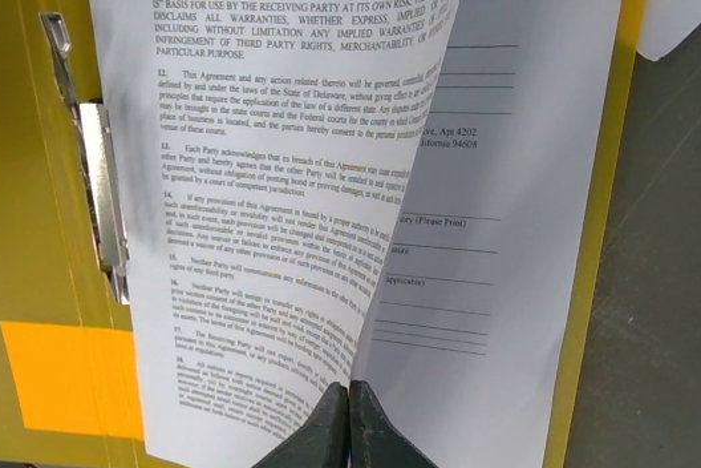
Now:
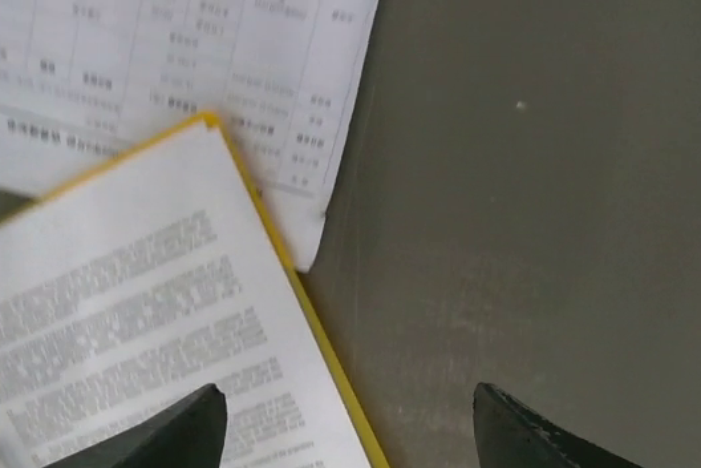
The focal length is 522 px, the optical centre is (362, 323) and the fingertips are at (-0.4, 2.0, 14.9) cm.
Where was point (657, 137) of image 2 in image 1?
out of view
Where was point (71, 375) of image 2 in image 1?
[256, 63]
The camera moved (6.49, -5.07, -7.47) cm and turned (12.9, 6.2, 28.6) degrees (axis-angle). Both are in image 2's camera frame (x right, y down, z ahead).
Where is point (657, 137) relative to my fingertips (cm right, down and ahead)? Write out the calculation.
Same point in image 1: out of view, so can't triangulate
Depth ≈ 27.3 cm
Right of the camera ≈ 15.7 cm
Down from the camera ≈ -9.8 cm
Offset = (right, down, depth) − fingertips = (15.7, -9.8, 27.3) − (-0.4, 2.0, 14.9) = (16.1, -11.8, 12.4) cm
Between the fingers? no
